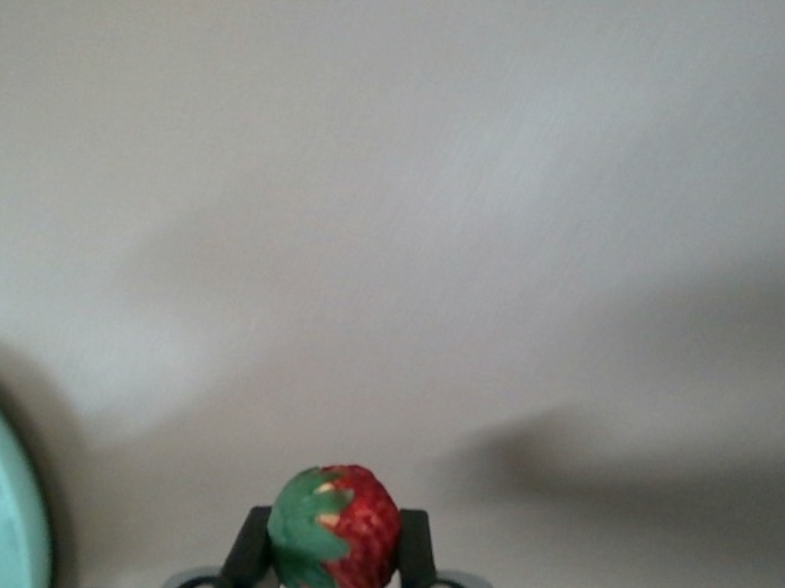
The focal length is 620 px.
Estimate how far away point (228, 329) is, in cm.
25.9
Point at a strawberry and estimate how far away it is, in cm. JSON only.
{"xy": [334, 518], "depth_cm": 13.8}
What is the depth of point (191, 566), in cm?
29.2
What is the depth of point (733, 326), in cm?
16.9
